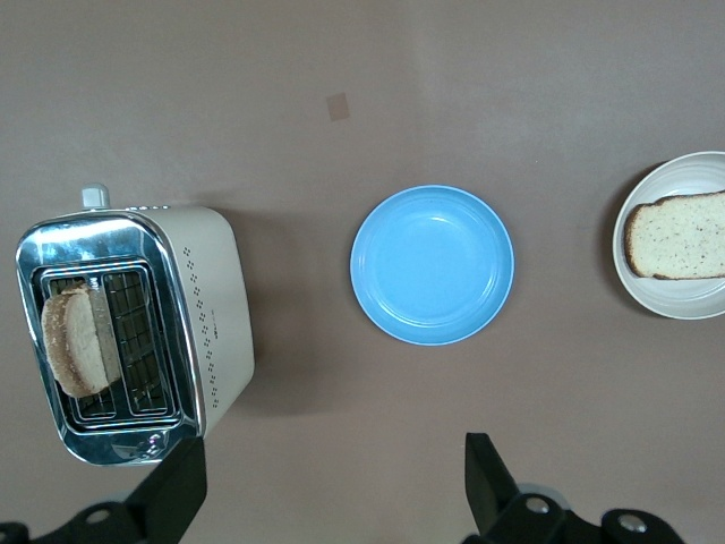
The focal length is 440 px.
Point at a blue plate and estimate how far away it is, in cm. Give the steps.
Pixel: (432, 263)
Endpoints: (351, 265), (513, 265)
Span in the image = 513 - 351 = 162 px
Physical span ≈ 20.0 cm
Depth = focal length × physical span / span in the image = 440 × 20.0 / 162 = 54.3 cm
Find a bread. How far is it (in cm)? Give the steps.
Pixel: (675, 232)
Endpoints: (674, 196), (674, 279)
Span in the image = 279 - 196 = 83 px
Physical span ≈ 9.9 cm
Depth = focal length × physical span / span in the image = 440 × 9.9 / 83 = 52.5 cm
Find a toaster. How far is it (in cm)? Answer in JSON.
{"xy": [162, 266], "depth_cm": 39.3}
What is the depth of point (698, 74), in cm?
50.5
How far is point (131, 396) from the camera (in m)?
0.42
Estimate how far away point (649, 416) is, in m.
0.58
